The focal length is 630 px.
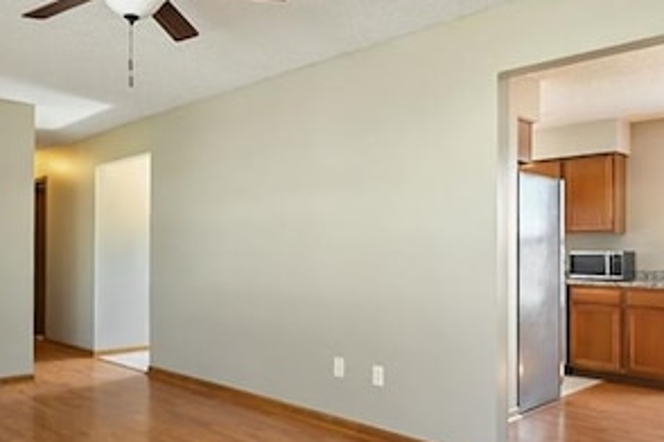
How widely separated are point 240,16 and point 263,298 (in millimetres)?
2167

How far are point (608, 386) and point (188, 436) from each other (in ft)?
12.9

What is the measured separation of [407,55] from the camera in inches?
156

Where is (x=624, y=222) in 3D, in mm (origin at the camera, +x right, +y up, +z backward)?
(2815, -39, -6605)

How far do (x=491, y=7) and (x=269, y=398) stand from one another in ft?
9.89

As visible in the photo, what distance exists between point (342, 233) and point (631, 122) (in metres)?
3.74

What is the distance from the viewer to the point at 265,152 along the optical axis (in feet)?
16.1

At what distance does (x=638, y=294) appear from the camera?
5975mm

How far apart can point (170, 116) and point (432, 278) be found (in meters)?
3.16

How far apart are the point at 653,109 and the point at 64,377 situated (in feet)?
19.2

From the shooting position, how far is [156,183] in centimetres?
584

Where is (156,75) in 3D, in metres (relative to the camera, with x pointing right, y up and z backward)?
(-1.33, 1.08, -4.64)

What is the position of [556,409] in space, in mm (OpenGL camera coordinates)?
(1691, -1467, -5002)

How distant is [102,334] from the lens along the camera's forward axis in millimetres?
6821

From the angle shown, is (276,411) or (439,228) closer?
(439,228)

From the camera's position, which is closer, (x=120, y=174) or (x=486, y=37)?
(x=486, y=37)

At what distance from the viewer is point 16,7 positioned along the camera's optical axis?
10.7 ft

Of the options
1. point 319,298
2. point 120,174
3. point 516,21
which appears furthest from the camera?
point 120,174

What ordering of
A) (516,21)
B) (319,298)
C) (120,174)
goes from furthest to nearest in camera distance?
(120,174) > (319,298) > (516,21)

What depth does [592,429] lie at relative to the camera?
4454mm

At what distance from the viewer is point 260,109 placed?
16.2ft

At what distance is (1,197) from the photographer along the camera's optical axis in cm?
521
